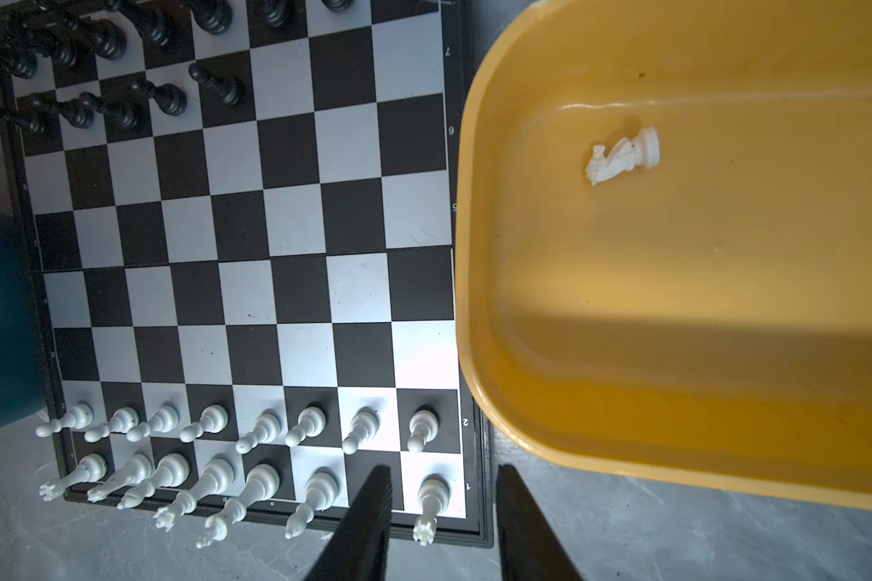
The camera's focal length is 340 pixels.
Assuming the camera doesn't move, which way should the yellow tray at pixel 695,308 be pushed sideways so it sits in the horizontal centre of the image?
Left.
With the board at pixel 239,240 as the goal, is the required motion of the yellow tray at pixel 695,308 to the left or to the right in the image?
Left.
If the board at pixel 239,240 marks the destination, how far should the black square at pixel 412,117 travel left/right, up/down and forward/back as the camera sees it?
Left by 10.4 centimetres; down by 5.5 centimetres; forward by 2.6 centimetres.
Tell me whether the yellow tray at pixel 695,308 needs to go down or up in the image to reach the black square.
Up.
